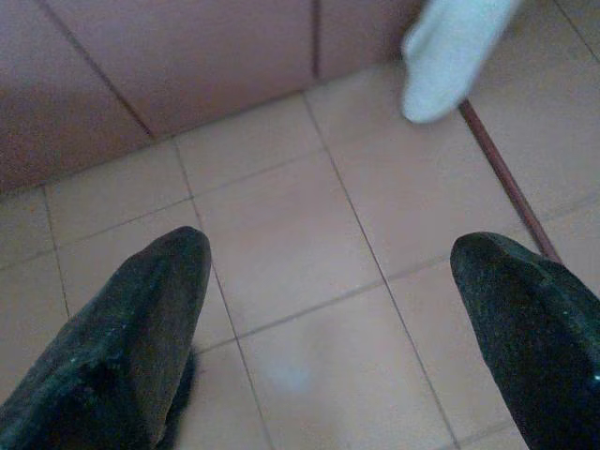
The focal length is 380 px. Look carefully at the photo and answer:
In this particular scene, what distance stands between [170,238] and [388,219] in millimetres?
681

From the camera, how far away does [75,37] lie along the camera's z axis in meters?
0.51

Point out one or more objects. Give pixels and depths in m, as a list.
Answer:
- white cloth (451,55): 0.635 m

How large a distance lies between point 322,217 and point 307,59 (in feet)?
1.01

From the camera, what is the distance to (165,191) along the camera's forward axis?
0.79 m

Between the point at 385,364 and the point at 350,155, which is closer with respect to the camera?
the point at 385,364

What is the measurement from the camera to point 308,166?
779 mm

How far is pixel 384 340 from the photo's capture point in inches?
26.66

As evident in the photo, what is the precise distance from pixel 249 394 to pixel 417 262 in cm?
39.1

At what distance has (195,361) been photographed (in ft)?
2.25

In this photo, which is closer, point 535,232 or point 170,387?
point 170,387

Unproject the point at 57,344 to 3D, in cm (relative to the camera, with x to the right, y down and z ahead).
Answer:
(-3.8, 2.0, 5.9)

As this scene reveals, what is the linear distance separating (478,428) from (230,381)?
1.415 ft

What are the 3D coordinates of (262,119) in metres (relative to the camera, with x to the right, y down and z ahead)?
(-0.081, -0.218, 0.819)

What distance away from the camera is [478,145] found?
76.7cm

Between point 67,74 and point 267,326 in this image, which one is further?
point 267,326

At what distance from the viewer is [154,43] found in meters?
0.55

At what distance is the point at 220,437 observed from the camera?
66.2 centimetres
